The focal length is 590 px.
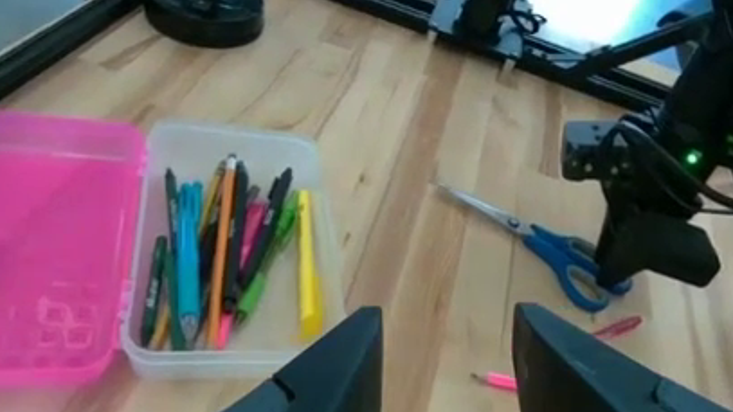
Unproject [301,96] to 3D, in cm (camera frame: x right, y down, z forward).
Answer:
(-6.5, -11.1, 60.4)

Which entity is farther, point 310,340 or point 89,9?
point 89,9

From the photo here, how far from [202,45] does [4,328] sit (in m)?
0.37

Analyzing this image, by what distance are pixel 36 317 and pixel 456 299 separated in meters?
0.29

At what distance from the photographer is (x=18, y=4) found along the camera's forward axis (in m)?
2.13

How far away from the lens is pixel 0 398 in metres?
0.32

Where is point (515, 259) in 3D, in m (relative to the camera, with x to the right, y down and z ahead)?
(0.130, 0.047, 0.501)

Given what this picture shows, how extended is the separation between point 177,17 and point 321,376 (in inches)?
23.87

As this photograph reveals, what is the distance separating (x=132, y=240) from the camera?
38.8 centimetres

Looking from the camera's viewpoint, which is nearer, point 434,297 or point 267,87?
point 434,297

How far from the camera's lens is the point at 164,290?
1.254ft

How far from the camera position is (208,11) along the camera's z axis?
625 mm

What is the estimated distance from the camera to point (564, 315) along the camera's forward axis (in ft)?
1.53

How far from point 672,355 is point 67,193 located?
48.8 centimetres

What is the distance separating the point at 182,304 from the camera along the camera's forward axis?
36.0 centimetres

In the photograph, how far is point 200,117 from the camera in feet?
1.77

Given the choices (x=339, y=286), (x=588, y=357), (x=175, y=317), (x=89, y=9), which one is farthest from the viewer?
(x=89, y=9)

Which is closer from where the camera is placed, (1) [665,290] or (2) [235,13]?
(1) [665,290]

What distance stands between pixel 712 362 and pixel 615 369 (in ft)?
1.58

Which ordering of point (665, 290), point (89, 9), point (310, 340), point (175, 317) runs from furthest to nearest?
point (89, 9) > point (665, 290) > point (310, 340) > point (175, 317)

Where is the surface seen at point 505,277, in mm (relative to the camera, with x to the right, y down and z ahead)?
(117, 61, 482)

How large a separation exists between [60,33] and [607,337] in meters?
0.56

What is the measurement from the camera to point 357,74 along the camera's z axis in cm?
66.0
